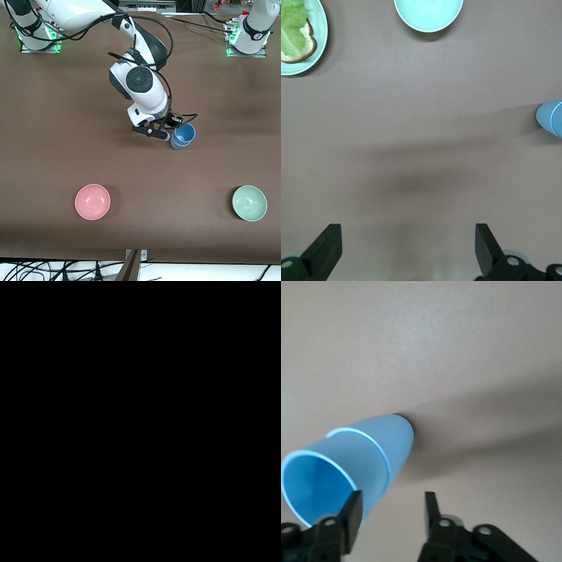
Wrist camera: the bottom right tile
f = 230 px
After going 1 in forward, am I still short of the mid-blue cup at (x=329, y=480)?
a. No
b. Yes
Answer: b
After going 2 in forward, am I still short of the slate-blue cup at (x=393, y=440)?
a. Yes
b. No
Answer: a
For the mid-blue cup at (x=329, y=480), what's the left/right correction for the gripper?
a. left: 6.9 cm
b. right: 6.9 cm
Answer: a
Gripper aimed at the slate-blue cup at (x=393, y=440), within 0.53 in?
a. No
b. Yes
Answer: a
